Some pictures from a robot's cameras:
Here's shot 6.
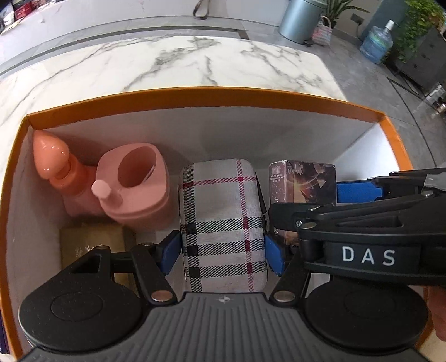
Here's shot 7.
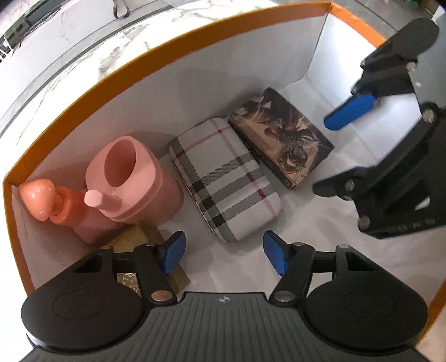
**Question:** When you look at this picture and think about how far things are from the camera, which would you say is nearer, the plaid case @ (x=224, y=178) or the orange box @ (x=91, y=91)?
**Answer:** the orange box

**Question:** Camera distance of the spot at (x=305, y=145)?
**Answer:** about 0.164 metres

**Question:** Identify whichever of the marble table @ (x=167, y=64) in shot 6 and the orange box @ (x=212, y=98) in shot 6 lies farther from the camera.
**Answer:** the marble table

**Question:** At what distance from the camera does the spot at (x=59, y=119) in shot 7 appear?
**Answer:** about 0.087 metres

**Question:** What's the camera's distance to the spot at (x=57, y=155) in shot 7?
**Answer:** about 0.102 metres

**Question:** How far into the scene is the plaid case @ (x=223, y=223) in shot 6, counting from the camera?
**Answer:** about 0.136 metres

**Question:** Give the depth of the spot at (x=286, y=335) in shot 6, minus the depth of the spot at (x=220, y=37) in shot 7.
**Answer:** -0.070 metres

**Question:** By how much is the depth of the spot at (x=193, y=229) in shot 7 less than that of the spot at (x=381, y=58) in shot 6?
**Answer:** 1.280 metres

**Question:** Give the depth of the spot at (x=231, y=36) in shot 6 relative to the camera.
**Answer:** about 1.020 metres

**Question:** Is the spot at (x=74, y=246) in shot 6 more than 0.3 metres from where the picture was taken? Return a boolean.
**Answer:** false

